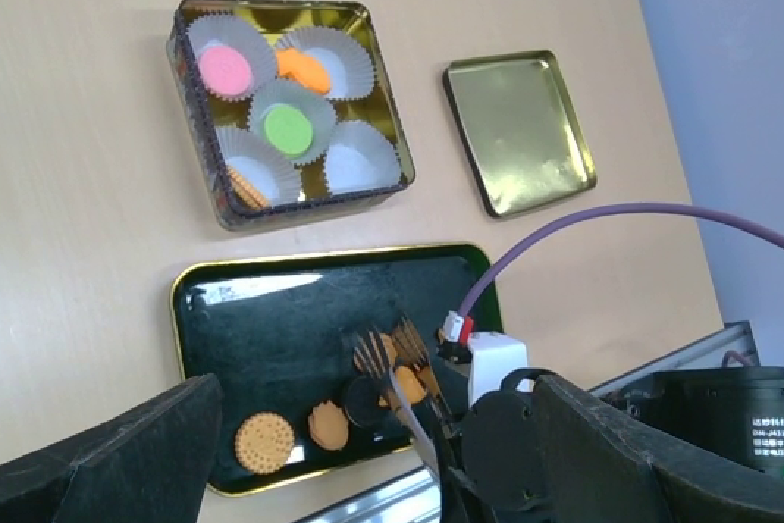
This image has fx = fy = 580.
After the wrist spins the camera 180 degrees about its viewing axis, where does the orange cookie at pixel (266,434) appear, right or left?
Answer:
right
Scanning the photo from its right edge to its left, does the centre come after or before the gold tin at pixel (510,103)?
Answer:
after
